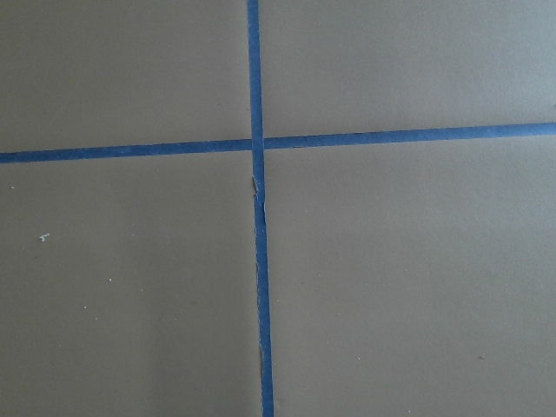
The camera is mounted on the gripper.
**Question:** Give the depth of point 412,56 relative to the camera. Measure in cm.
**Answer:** About 35.1 centimeters from the camera.

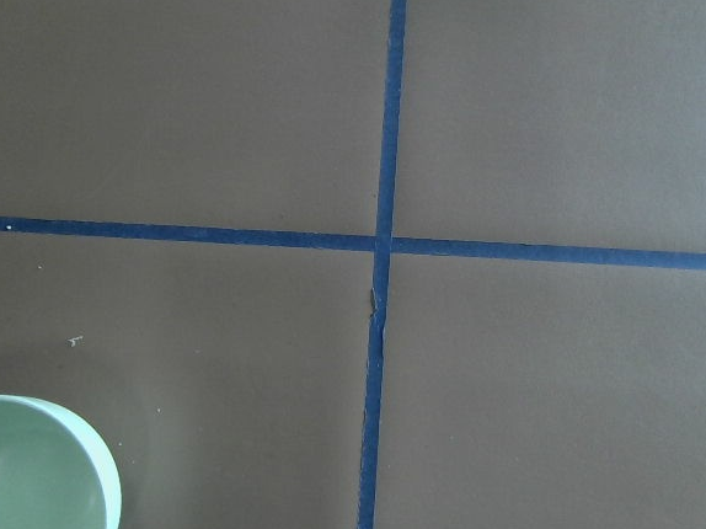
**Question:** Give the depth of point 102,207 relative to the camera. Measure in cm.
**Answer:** About 37.7 centimeters from the camera.

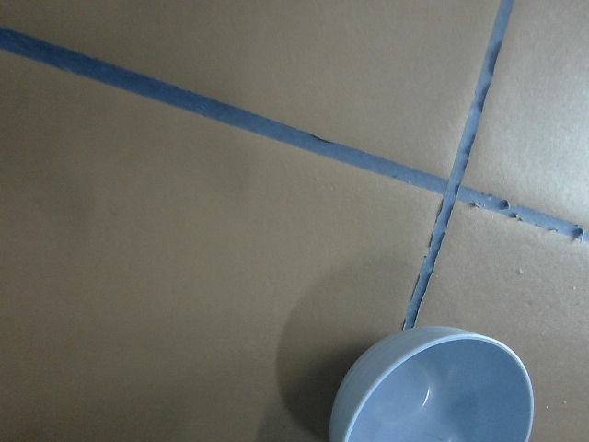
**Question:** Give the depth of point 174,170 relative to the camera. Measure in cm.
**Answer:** About 23.0 centimeters from the camera.

